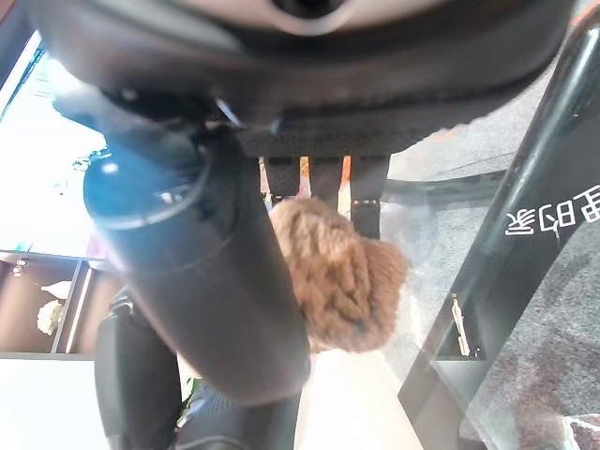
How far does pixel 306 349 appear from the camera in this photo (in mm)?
89

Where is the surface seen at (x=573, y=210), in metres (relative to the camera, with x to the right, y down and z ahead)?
(0.229, -0.019, 0.233)

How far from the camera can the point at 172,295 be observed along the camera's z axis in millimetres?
61

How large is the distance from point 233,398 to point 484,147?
2.677 ft

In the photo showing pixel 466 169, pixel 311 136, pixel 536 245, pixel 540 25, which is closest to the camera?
pixel 540 25

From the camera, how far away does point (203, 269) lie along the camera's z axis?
0.194 ft

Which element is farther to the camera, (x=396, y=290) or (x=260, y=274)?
(x=396, y=290)

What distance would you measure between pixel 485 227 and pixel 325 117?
32.3 centimetres

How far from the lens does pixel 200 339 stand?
0.228 ft

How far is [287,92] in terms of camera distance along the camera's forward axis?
0.168 feet

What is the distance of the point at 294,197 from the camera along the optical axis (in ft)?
0.348

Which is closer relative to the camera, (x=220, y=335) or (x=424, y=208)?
(x=220, y=335)

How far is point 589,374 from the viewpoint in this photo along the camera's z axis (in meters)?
0.254

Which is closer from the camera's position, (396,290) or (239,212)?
(239,212)

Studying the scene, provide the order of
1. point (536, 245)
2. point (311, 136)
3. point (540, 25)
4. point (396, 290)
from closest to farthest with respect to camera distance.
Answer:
point (540, 25) → point (311, 136) → point (396, 290) → point (536, 245)

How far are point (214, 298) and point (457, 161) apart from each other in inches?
33.57

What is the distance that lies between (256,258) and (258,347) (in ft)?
0.090

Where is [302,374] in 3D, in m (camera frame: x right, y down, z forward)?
(0.001, 0.046, 0.093)

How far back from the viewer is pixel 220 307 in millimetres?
66

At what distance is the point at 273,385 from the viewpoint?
8.8 centimetres

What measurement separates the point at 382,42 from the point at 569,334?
0.366 metres

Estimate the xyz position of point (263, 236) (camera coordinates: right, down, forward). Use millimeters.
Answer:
(-8, 1, 68)

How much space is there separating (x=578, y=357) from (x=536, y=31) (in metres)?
0.349
